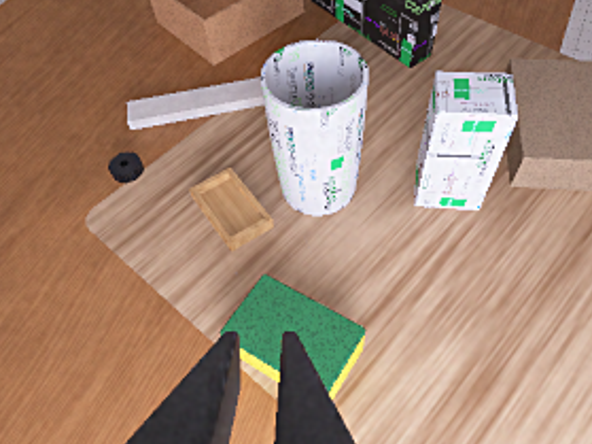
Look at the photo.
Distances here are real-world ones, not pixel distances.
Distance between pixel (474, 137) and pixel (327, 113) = 11 cm
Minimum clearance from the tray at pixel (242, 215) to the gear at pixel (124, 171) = 6 cm
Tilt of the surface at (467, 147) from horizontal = 90 degrees
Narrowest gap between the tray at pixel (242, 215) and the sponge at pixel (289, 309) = 5 cm
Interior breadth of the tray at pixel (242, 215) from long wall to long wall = 3 cm
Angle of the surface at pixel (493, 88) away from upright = 90 degrees
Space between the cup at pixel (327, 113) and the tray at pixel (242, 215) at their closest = 2 cm
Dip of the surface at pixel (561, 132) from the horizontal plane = 0 degrees
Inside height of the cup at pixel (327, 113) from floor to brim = 12 cm
